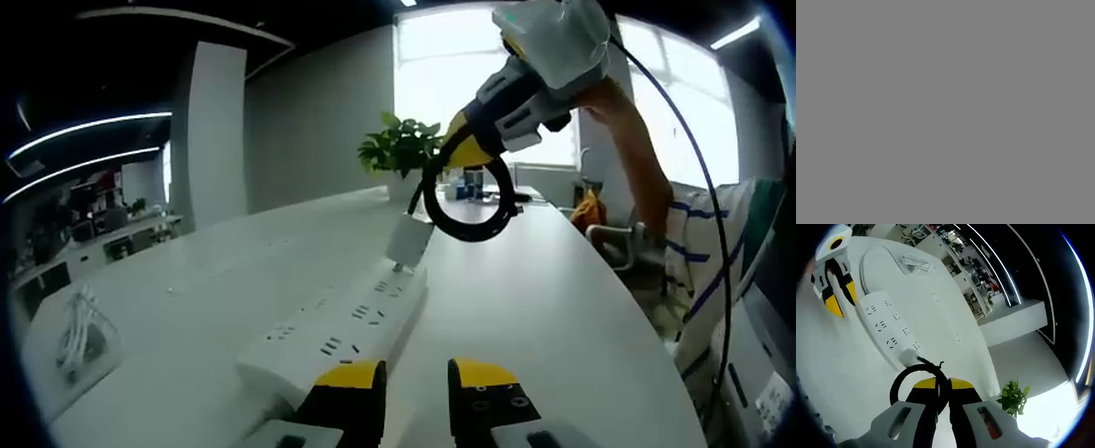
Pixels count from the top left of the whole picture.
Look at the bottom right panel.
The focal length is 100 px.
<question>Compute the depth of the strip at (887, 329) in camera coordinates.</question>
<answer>0.218m from the camera.</answer>
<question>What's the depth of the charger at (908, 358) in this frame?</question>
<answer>Maybe 0.245m.</answer>
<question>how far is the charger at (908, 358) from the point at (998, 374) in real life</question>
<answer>Estimated: 3.138m.</answer>
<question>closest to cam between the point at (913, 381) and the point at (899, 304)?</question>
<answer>Pretty sure it's the point at (913, 381).</answer>
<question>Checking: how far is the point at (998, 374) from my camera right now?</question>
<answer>Looks like 2.567m.</answer>
